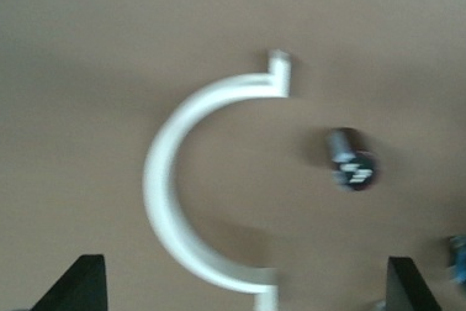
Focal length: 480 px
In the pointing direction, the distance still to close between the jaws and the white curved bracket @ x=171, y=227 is 17.1 centimeters.
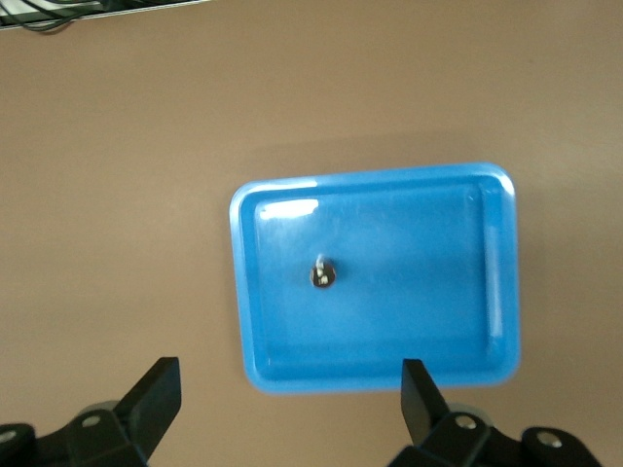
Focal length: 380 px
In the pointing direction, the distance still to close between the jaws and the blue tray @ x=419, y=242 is 30.6 centimeters.
